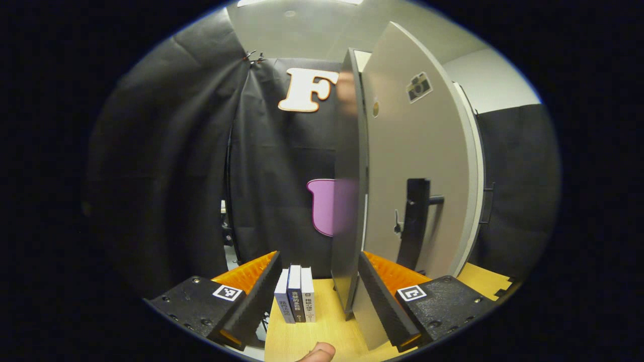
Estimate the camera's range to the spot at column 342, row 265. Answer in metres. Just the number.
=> 0.428
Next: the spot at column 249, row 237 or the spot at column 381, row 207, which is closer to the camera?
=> spot at column 381, row 207
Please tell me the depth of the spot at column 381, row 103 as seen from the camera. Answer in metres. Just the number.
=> 0.255
